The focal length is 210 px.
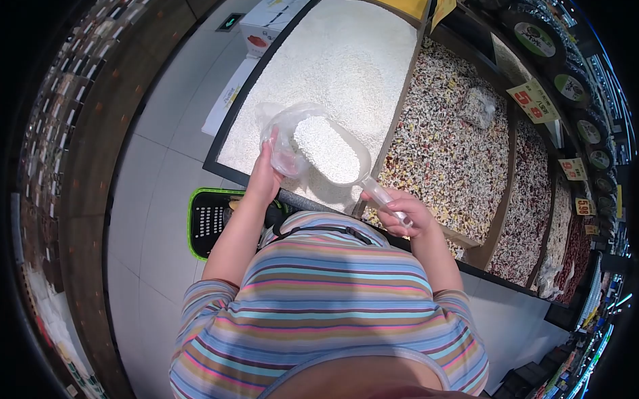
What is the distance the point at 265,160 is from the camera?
36.1cm

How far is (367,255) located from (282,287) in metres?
0.120

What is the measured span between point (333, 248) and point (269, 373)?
0.179 metres

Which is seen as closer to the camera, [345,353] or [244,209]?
[345,353]

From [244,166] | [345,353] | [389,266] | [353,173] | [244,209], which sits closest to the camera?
[345,353]

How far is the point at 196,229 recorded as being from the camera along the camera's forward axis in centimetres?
93.7

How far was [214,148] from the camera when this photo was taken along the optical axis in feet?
1.563

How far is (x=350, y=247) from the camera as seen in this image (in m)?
0.284

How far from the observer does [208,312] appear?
0.616 ft

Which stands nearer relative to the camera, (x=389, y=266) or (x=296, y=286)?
(x=296, y=286)

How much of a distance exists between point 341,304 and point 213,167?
444 millimetres

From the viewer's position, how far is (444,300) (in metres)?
0.282

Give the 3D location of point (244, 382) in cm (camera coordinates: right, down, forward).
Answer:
(-6.7, 15.9, 12.0)

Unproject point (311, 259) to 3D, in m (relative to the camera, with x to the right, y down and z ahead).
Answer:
(-0.011, 0.075, 0.254)

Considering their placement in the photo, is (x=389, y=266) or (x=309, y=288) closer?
(x=309, y=288)

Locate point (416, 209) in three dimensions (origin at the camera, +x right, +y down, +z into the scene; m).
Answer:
(0.164, 0.016, 0.328)

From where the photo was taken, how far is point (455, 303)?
0.863 feet

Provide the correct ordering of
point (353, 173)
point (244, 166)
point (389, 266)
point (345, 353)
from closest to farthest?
point (345, 353) < point (389, 266) < point (353, 173) < point (244, 166)

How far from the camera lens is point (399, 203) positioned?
0.331m

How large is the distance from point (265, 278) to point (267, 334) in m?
0.078

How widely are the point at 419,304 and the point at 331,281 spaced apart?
4.56 inches

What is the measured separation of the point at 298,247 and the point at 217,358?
0.170m

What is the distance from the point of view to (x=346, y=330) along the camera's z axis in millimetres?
172
